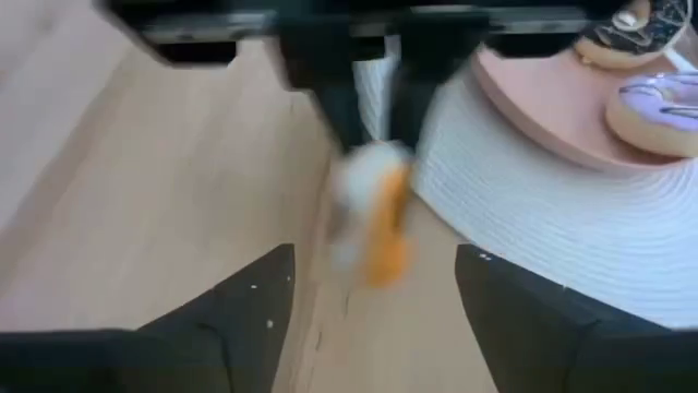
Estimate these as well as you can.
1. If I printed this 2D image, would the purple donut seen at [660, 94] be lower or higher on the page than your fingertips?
The purple donut seen at [660, 94] is higher in the 2D image.
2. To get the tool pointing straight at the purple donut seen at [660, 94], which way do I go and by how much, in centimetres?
Just 21.0 centimetres to the right and 3.7 centimetres up.
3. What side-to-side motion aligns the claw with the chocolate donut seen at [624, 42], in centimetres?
Close to 21.0 centimetres to the right.
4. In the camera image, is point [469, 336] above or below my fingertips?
In the camera image, point [469, 336] is below the fingertips.
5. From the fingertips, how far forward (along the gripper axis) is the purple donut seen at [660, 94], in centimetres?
The purple donut seen at [660, 94] is 16.3 centimetres ahead.
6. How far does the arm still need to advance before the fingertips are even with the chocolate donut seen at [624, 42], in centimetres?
It's 21.1 centimetres.
